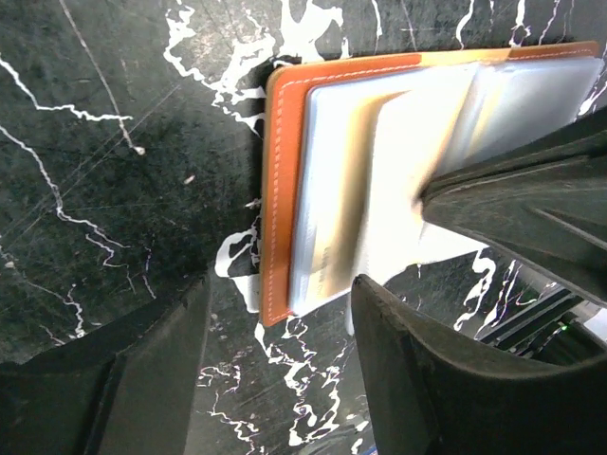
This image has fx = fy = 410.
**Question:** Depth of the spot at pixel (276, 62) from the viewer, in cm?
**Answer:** 11.6 cm or so.

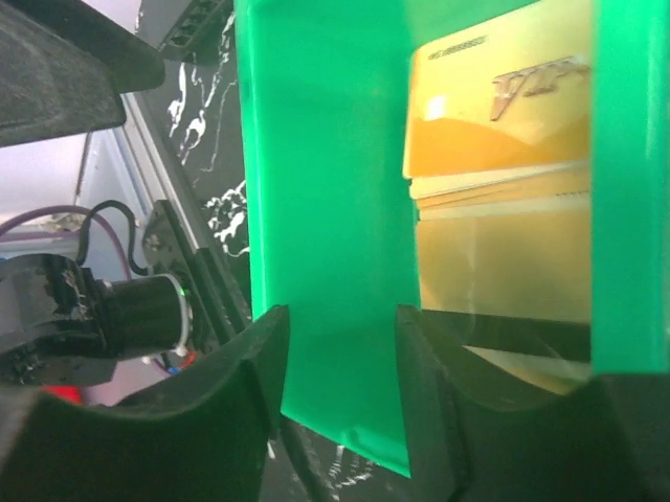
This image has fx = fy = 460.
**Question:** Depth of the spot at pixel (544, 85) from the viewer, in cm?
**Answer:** 14.1 cm or so.

